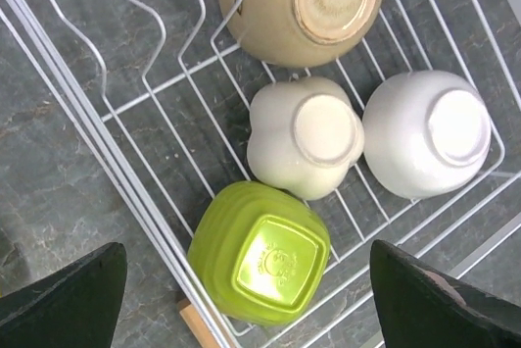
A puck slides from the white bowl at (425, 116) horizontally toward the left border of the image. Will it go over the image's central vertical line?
yes
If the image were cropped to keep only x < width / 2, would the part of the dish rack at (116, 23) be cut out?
no
